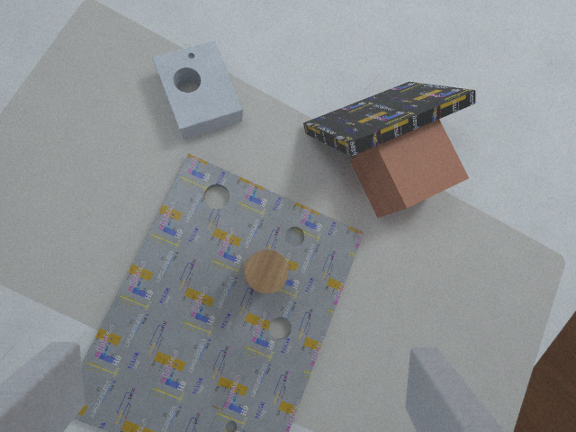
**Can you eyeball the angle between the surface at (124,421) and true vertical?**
90 degrees

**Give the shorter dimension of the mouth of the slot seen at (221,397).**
0.9 cm

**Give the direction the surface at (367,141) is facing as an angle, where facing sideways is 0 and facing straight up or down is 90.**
55 degrees

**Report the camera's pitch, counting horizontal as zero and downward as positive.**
78 degrees

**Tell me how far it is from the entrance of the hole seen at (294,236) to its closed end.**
0.5 cm

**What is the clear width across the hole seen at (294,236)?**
1.7 cm

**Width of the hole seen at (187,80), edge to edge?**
2.2 cm

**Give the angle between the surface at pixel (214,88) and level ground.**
0 degrees

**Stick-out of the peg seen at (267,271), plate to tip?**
5.6 cm

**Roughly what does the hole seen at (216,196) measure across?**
2.1 cm

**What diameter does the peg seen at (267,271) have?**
2.9 cm

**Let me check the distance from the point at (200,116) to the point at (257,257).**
13.0 cm

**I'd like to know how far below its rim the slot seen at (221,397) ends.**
0.3 cm

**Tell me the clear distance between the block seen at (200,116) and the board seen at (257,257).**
1.5 cm

